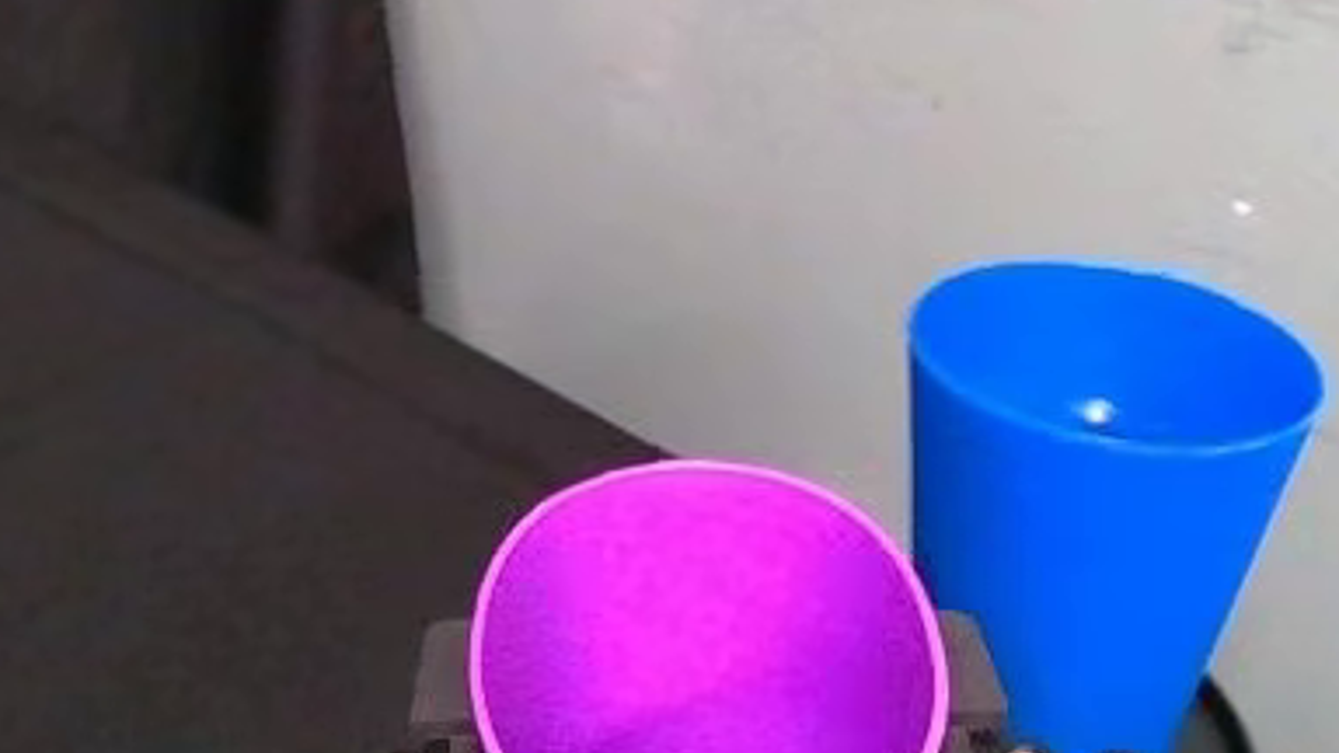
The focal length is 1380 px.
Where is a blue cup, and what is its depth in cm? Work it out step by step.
Pixel: (1058, 479)
Opposite edges: (912, 427), (1245, 572)
Size in pixels = √((1245 - 912)² + (572 - 427)²) = 363 px
True size ≈ 5.3 cm
Distance from the camera = focal length × true size / size in pixels = 1380 × 5.3 / 363 = 20.1 cm
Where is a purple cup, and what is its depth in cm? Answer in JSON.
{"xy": [709, 653], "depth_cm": 17.5}
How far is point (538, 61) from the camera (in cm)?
91.3
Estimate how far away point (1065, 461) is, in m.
0.194
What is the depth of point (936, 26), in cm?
68.2
